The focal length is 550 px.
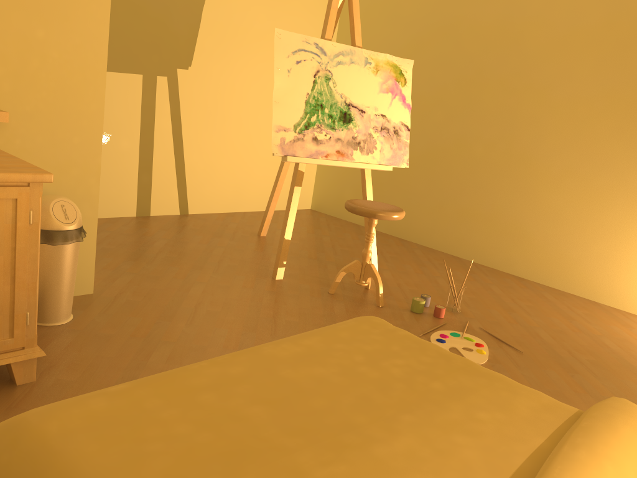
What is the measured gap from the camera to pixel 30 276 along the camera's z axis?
177cm

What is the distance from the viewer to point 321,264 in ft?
12.5

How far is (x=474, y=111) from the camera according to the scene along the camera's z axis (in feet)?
14.7

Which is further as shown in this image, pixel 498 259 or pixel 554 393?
pixel 498 259

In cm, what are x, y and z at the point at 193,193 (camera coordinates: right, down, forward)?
(-106, -38, 467)

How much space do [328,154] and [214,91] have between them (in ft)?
5.37

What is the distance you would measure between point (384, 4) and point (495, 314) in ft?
10.2

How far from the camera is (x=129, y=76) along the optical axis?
3992 millimetres

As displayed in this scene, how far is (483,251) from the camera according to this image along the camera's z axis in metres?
4.52

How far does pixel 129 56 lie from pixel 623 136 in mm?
3491

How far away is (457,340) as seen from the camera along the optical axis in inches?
111

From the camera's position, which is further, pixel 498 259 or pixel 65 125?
pixel 498 259

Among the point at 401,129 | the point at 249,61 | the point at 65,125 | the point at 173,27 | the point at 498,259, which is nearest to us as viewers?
the point at 65,125

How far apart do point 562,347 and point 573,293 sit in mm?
1252

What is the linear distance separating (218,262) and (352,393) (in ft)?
7.68

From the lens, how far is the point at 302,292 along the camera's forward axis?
3187 mm

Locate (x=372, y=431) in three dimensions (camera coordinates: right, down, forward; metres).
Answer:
(0.11, 0.39, 1.12)

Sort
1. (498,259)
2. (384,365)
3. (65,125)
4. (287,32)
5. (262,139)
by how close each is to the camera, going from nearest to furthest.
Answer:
(384,365)
(65,125)
(287,32)
(498,259)
(262,139)

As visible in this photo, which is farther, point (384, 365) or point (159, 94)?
point (159, 94)

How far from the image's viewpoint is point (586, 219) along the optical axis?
3.96 meters

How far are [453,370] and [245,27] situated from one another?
3.90 m

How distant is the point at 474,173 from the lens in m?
4.52

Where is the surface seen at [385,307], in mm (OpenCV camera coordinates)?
(383, 390, 3156)
